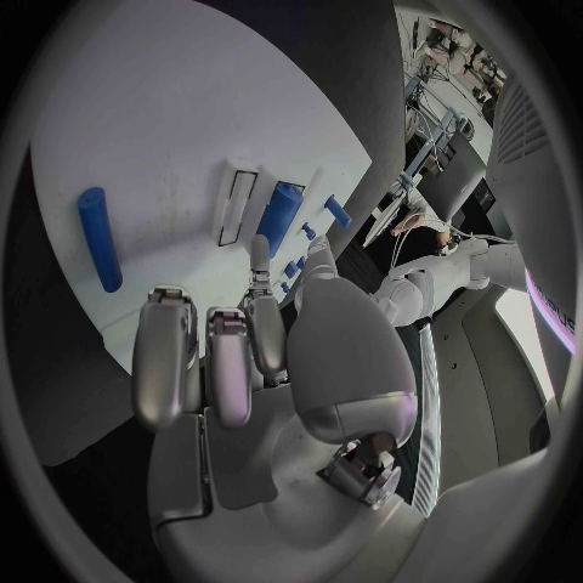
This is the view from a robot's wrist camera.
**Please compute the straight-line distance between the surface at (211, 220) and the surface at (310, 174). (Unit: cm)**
11

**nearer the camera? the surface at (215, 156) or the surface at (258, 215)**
surface at (215, 156)

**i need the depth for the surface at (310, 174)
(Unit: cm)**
16

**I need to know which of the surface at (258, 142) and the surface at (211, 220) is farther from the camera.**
surface at (211, 220)

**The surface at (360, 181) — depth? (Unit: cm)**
29

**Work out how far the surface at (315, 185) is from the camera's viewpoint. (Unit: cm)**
18

